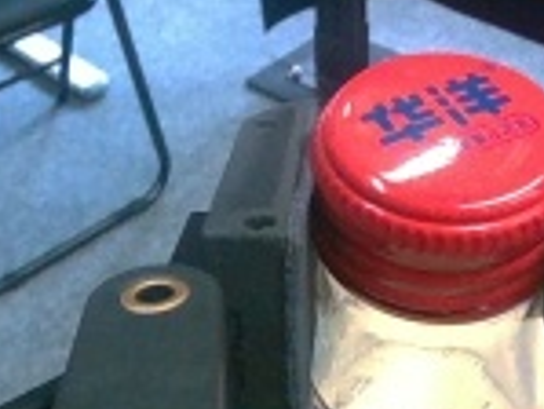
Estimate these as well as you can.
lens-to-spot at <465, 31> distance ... 70.5 in
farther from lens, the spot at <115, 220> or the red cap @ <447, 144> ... The spot at <115, 220>
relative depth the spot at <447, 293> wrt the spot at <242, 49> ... -68.0 in
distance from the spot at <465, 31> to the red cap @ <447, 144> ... 70.9 in
